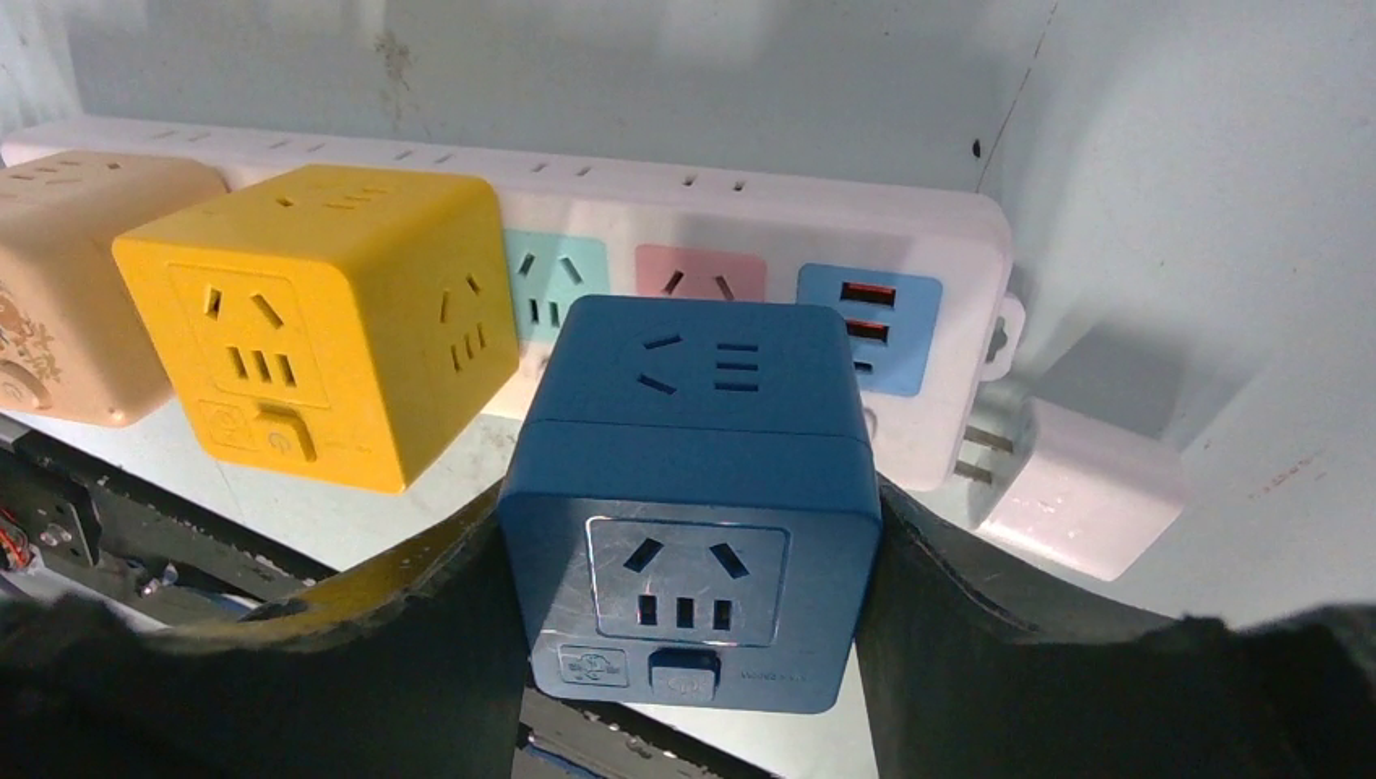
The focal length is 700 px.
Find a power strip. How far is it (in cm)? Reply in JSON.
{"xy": [886, 252], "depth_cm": 16.2}
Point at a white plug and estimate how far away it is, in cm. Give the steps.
Position in the image: (1086, 494)
Opposite edges: (1051, 559), (1100, 422)
Apparent span = √((1100 − 1051)² + (559 − 422)²) = 145 px
Physical span ≈ 4.2 cm
Depth = focal length × physical span / apparent span = 700 × 4.2 / 145 = 20.3 cm
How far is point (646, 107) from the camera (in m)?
0.187
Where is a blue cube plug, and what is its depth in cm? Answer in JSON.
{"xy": [690, 503], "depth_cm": 9.9}
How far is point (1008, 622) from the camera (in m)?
0.067
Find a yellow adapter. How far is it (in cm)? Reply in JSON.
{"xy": [322, 291], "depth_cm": 13.4}
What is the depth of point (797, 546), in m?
0.103
